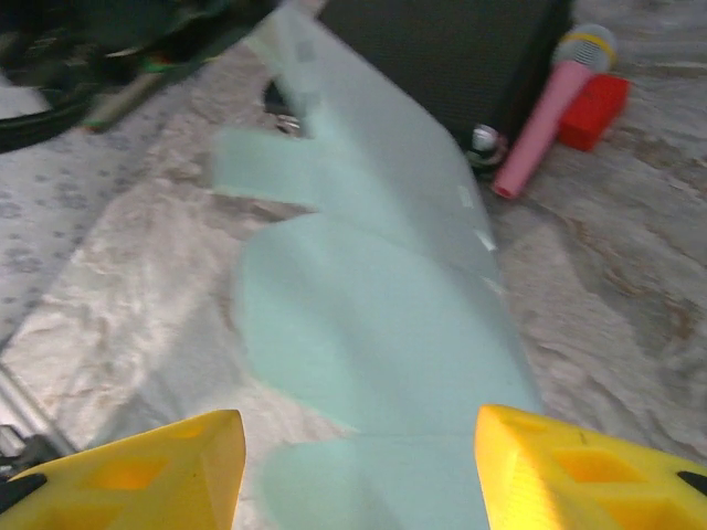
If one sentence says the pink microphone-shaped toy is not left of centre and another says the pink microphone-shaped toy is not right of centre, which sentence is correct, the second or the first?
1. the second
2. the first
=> 2
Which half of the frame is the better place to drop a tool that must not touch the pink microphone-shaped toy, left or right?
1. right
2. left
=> 2
